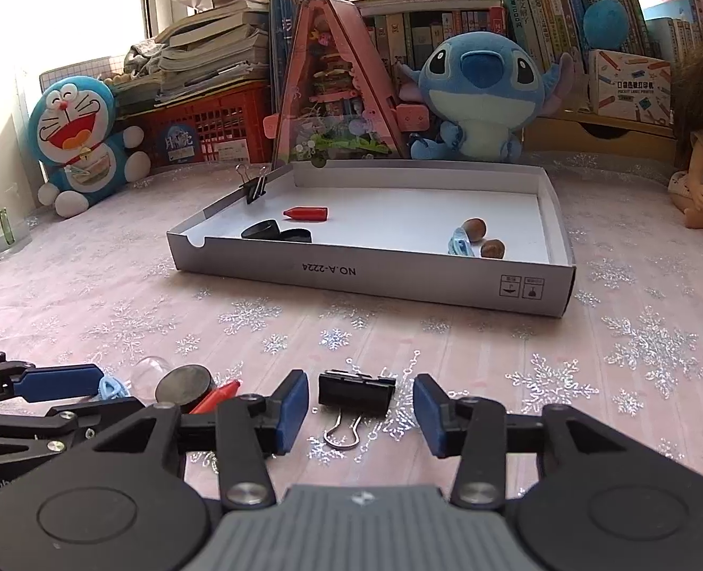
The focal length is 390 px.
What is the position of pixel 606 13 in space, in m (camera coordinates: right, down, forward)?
(0.333, -0.362, 0.348)

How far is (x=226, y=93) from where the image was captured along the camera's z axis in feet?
1.792

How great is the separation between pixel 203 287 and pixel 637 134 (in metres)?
0.555

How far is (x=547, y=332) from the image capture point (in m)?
0.209

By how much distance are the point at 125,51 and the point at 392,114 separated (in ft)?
2.259

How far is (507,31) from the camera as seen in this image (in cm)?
42.9

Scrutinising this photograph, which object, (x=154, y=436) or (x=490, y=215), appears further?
(x=490, y=215)

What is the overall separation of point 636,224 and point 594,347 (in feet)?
0.717

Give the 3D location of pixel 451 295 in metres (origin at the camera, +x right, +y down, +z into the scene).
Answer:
(0.060, 0.006, 0.234)

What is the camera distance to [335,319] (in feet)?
0.784

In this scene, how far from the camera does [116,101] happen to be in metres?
0.579

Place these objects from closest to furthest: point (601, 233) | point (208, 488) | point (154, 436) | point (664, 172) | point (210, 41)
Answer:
1. point (154, 436)
2. point (208, 488)
3. point (601, 233)
4. point (664, 172)
5. point (210, 41)

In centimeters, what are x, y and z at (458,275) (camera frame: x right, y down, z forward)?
(6.2, -0.6, 22.5)

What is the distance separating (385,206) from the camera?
39.0cm

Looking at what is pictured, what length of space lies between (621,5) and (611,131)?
0.631 ft

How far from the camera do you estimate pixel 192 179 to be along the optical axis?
58.5cm

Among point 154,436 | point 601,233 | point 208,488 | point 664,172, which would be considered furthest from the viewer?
point 664,172

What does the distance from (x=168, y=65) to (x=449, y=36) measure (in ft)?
1.498

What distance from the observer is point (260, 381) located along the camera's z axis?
200 mm

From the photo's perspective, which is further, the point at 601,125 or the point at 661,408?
the point at 601,125

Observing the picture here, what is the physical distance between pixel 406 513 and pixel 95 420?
15.5 cm

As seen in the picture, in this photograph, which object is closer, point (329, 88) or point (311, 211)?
point (311, 211)

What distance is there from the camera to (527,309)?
220 millimetres
